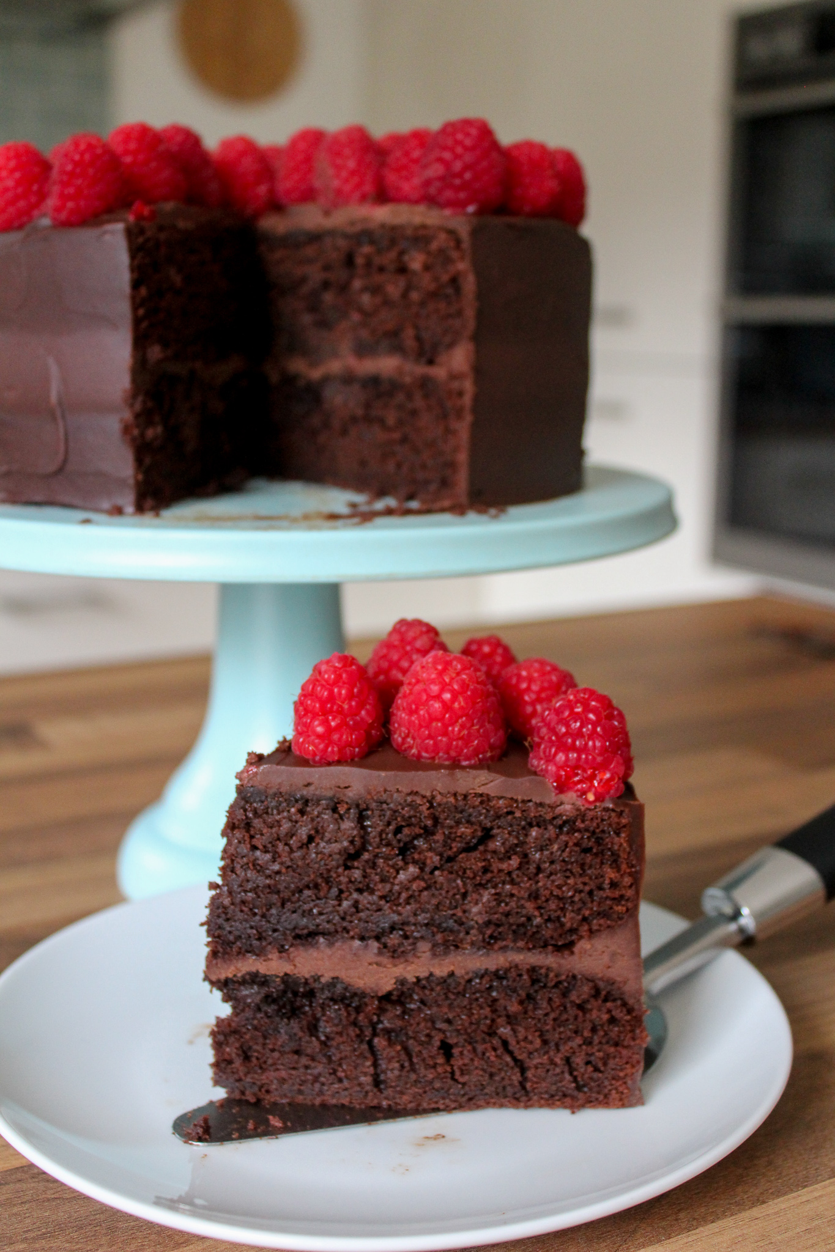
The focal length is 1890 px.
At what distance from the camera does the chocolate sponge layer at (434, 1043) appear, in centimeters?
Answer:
around 41cm
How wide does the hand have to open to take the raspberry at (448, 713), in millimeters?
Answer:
around 24mm
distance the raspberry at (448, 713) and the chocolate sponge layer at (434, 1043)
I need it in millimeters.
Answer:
around 74mm
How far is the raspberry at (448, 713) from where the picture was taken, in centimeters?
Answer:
around 39cm
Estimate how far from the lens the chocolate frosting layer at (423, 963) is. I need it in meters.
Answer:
around 0.41m
